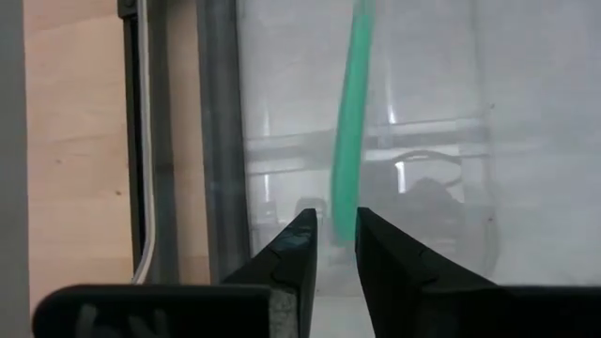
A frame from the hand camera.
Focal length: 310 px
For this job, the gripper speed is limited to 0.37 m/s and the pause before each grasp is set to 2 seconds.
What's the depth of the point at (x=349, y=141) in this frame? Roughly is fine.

19 cm.

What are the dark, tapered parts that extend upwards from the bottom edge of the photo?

The fingers of a gripper

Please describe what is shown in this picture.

A black gripper is positioned above a long, narrow green object lying on a pale, shiny surface, with a light wooden surface visible to the left.

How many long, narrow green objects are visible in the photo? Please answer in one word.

One

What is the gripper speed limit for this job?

The gripper speed is limited to 0.37 m/s.

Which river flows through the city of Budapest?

The Danube flows through Budapest.

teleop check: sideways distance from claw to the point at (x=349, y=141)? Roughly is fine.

Right by 2 cm.

